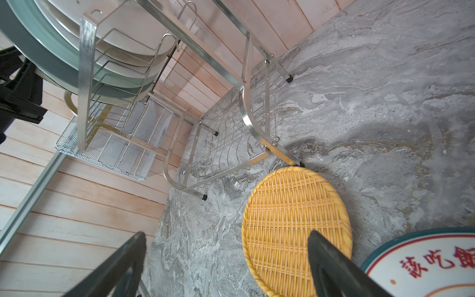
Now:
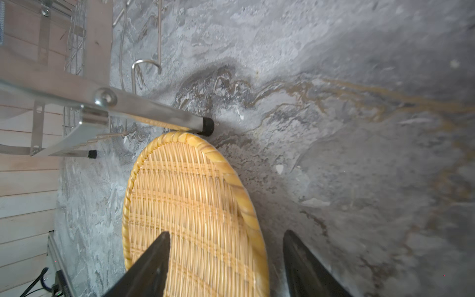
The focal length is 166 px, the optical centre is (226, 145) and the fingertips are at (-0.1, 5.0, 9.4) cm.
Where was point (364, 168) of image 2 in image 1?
[386, 170]
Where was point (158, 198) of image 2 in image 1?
[269, 208]
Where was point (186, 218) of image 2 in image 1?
[290, 215]
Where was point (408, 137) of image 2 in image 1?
[400, 156]
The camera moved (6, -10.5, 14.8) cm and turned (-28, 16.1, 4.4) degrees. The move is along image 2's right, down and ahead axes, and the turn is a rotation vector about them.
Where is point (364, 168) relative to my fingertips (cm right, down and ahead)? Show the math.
Same point in image 1: (386, 170)
Lens distortion: small
Without the rotation = (386, 170) rotated by (28, -16.1, -4.4) degrees = (318, 80)
Parallax in y = 80 − 168 = -88 px
Pixels from centre = 80 − 145 = -65 px
Depth = (focal length × move down − pixels from centre × move ahead) / parallax = (166 × (-10.5) − (-65) × 14.8) / (-88) = (-1743 − (-962)) / (-88) = -781 / (-88) = 8.9 cm
Right of the camera = (x − centre x) × depth / focal length = (364 − 226) × 8.9 / 166 = 7.4 cm
Down from the camera = (y − centre y) × depth / focal length = (168 − 145) × 8.9 / 166 = 1.2 cm
From the fingertips = (right, down, depth) − fingertips = (7.4, 1.2, 8.9) − (-0.1, 5.0, 9.4) = (7.5, -3.8, -0.5) cm
Would closing now pinch that exact spot? no
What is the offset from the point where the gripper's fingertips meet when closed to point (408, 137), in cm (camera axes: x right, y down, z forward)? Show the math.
Same point in image 1: (400, 156)
Lens distortion: small
Without the rotation = (400, 156) rotated by (28, -16.1, -4.4) degrees = (331, 66)
Parallax in x = 331 − 408 = -77 px
Pixels from centre = 331 − 226 = 105 px
Depth = (focal length × move right − pixels from centre × move ahead) / parallax = (166 × 6 − 105 × 14.8) / (-77) = (996 − 1554) / (-77) = -558 / (-77) = 7.2 cm
Right of the camera = (x − centre x) × depth / focal length = (408 − 226) × 7.2 / 166 = 7.9 cm
Down from the camera = (y − centre y) × depth / focal length = (137 − 145) × 7.2 / 166 = -0.3 cm
From the fingertips = (right, down, depth) − fingertips = (7.9, -0.3, 7.2) − (-0.1, 5.0, 9.4) = (8.0, -5.3, -2.2) cm
Would closing now pinch that exact spot? no
